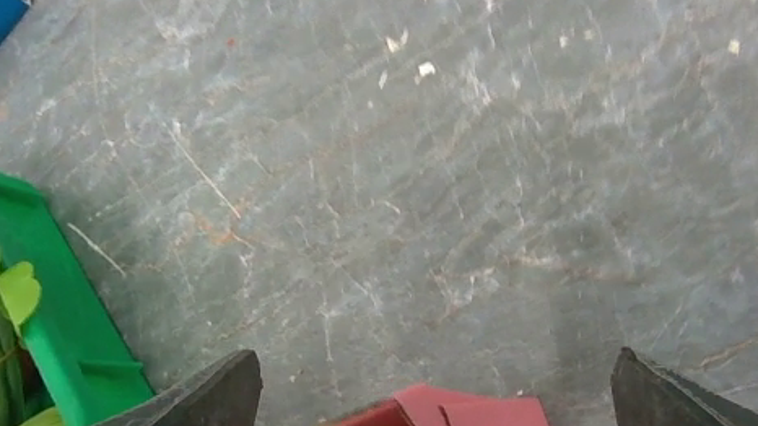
Determine the left-right offset of the green crate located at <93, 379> from the fingertips. I need it in cm. Format: JSON Count right as positive.

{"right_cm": -16.4}

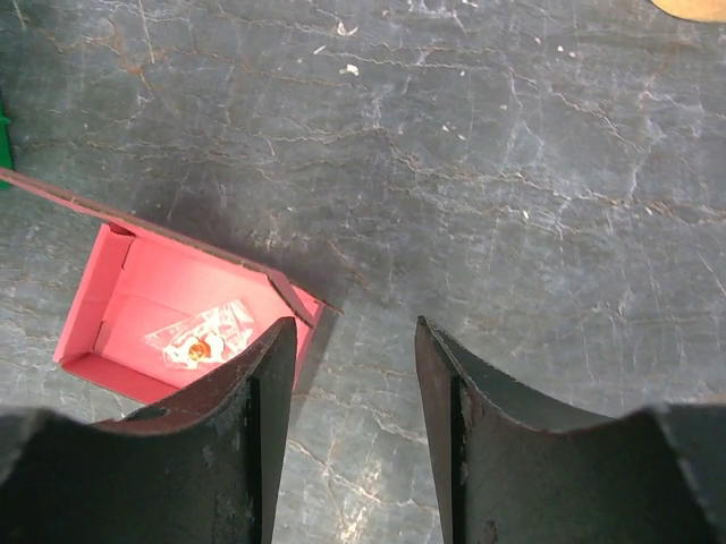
Determine the left-right offset of the box located at <150, 277> from the fingertips. I need it in cm. Format: JSON Use signs: + is right.

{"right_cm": -12.2}

